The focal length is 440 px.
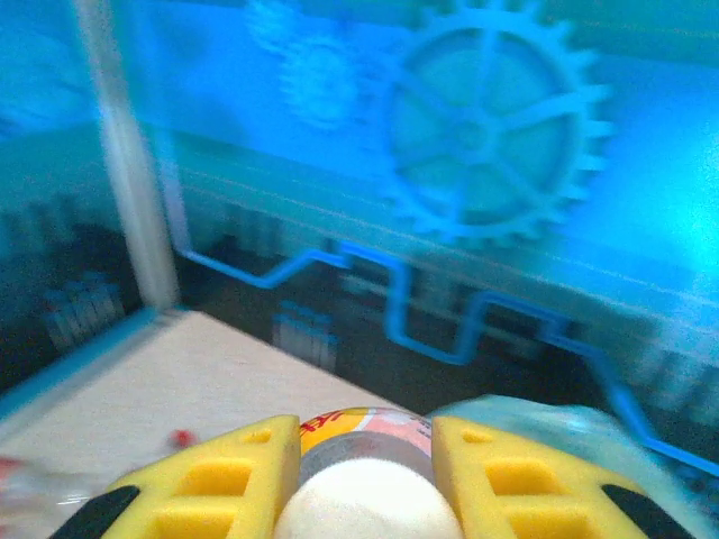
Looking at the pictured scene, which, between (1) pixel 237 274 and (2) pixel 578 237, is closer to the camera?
(2) pixel 578 237

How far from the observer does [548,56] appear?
44.1 centimetres

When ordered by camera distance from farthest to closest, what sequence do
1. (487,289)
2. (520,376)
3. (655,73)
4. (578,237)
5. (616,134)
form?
(520,376)
(487,289)
(578,237)
(616,134)
(655,73)

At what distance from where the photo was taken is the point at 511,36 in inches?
17.66

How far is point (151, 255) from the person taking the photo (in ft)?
3.01

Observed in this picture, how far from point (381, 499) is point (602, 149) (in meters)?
0.49

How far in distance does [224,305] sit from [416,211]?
50.3 cm

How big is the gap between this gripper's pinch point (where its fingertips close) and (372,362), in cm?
69.1

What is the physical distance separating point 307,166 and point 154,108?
317mm

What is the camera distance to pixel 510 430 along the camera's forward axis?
0.44m

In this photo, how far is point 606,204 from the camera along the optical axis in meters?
0.48

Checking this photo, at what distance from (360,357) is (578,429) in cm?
42.6

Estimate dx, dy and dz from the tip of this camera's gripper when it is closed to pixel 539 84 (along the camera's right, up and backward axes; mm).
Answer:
(185, 233, -363)

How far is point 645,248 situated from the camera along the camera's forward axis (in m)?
0.48

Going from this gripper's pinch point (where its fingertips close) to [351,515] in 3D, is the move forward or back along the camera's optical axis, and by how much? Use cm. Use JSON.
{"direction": "back", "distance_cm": 3.1}

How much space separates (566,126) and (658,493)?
0.36 metres

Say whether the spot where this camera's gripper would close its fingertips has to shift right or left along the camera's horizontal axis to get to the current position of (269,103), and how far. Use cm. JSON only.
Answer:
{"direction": "left", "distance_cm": 13.4}

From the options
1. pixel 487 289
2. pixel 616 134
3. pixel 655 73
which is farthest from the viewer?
pixel 487 289

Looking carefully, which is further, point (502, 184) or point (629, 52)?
point (502, 184)

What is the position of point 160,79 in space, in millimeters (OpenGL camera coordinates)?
(-328, 318, -711)

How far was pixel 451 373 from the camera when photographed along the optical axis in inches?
27.43

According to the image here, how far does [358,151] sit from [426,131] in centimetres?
10.1

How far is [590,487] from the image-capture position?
0.06 meters

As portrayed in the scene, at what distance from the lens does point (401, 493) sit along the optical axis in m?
0.07

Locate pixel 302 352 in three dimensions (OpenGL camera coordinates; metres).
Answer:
(-0.113, -0.151, -0.854)

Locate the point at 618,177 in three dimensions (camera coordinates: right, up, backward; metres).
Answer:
(0.271, 0.101, -0.460)

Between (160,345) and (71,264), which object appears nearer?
(71,264)
